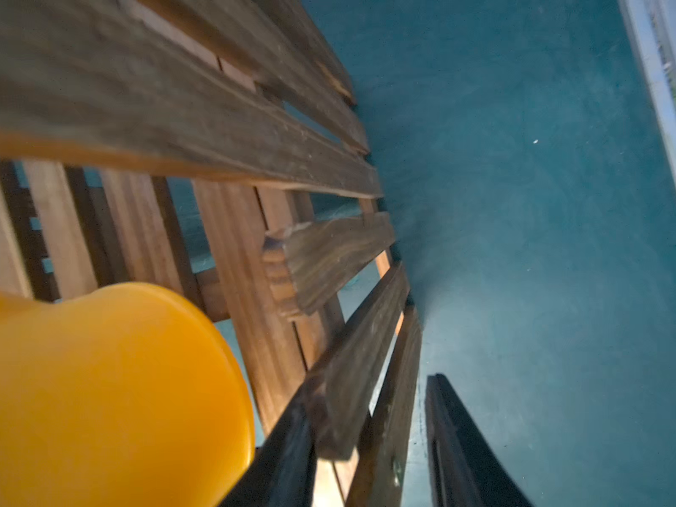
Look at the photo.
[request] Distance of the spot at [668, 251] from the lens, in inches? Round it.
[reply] Its depth is about 7 inches.
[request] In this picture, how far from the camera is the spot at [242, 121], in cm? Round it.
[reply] It's roughly 6 centimetres from the lens.
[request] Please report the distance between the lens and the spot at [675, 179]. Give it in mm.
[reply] Approximately 169 millimetres.
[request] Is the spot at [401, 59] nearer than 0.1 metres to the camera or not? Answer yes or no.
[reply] No
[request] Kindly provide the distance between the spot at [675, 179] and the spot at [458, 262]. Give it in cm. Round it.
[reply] About 15 centimetres, straight-line.
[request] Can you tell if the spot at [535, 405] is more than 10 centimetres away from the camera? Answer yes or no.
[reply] Yes
